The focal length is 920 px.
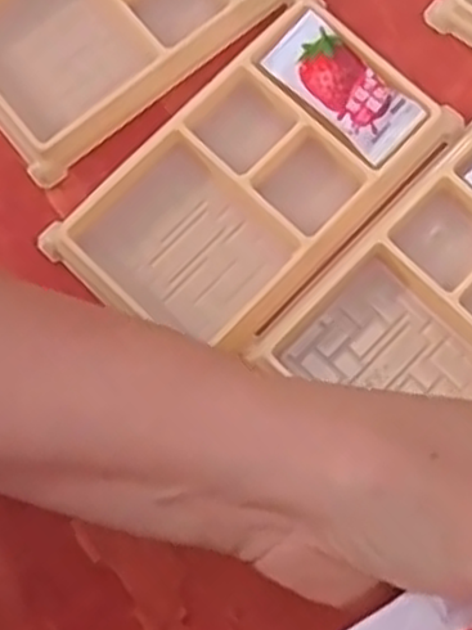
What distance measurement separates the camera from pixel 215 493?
0.23 m

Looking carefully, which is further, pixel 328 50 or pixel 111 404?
pixel 328 50

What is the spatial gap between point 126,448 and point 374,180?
0.480ft

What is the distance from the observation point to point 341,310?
32.3 cm

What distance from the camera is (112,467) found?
231mm

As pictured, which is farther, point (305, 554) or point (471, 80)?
point (471, 80)

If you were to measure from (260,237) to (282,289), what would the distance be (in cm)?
2.3

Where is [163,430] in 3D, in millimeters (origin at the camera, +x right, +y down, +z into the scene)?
(-17, 27, 221)

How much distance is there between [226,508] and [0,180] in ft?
0.55

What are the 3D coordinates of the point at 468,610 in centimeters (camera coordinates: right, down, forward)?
(5.9, 7.4, 23.6)

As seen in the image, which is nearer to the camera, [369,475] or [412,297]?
[369,475]

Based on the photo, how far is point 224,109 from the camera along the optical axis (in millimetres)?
334

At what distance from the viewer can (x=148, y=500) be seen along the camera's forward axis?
9.24 inches

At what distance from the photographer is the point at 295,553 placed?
0.23 metres

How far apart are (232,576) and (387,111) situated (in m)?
0.17

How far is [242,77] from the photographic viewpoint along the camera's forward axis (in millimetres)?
333

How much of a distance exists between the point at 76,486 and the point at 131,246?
0.12m

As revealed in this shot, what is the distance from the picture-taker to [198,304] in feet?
1.08

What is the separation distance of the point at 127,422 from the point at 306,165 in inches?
5.67

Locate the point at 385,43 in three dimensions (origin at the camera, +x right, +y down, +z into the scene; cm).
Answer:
(5.6, -10.3, 34.0)

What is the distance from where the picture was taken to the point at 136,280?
0.33 metres
